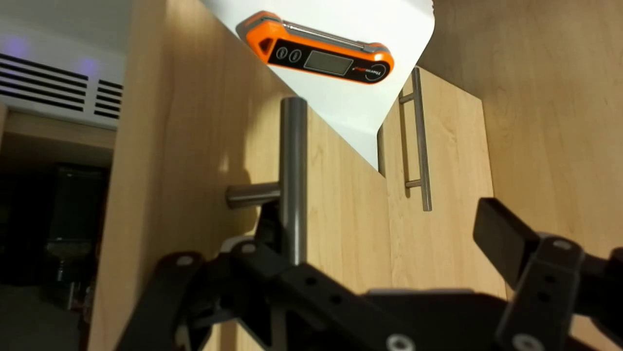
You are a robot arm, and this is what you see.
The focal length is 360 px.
Let me check the distance from the metal handle near 422,182 to the folding orange thermometer near 293,47. (in centimetres) Roughly is fine.
Answer:
26 centimeters
Hey, how wide's the folding orange thermometer near 293,47 (centimetres)? Roughly is fine.
Answer:
4 centimeters
What's the z-distance of the metal handle near 422,182 from the camera (centimetres)? Roughly is fine.
Answer:
48 centimeters
How long is the folding orange thermometer near 293,47 at its longest point (centimetres)? Roughly is fine.
Answer:
16 centimeters
